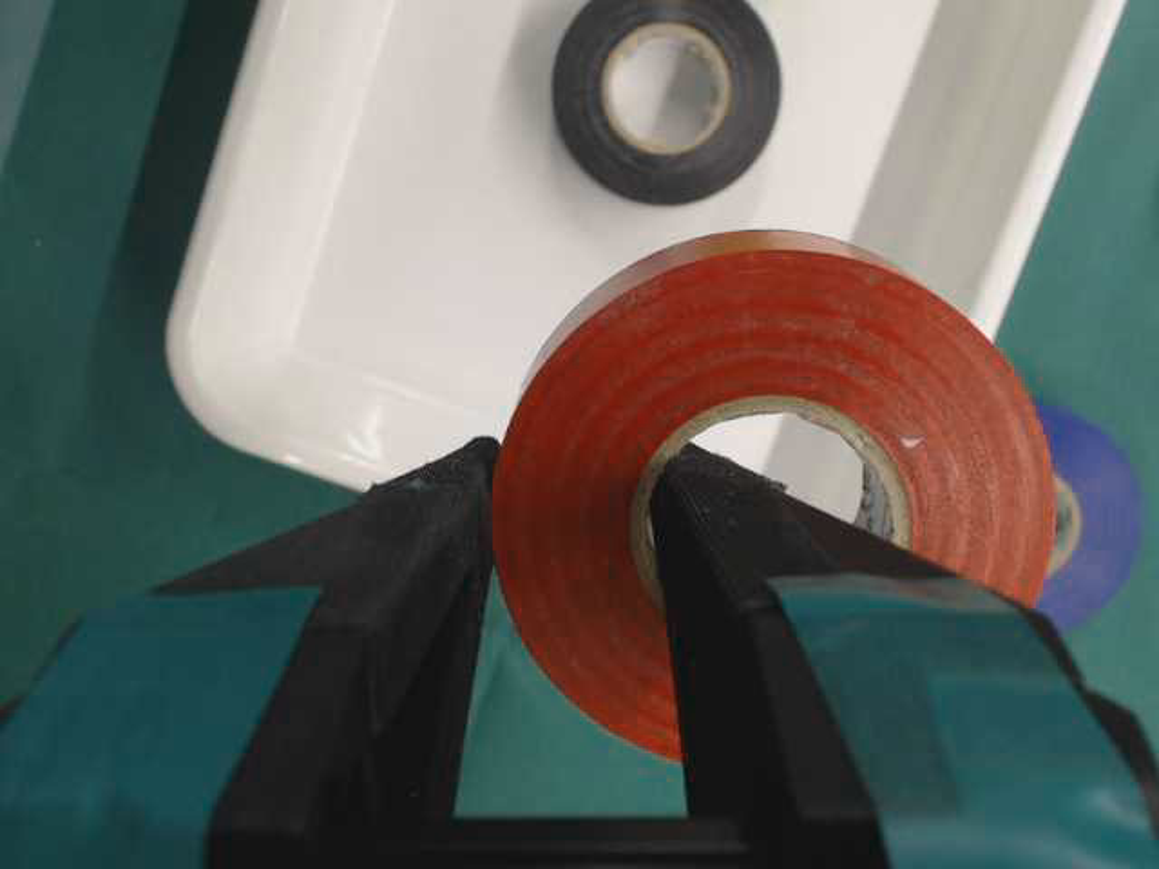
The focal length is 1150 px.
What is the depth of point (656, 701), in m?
0.157
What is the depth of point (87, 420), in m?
0.379
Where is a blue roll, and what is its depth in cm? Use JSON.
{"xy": [1096, 484], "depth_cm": 35.6}
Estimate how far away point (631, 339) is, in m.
0.142
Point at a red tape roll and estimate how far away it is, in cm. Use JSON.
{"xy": [721, 326], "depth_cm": 14.1}
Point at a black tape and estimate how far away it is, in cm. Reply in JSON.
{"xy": [661, 180], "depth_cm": 34.5}
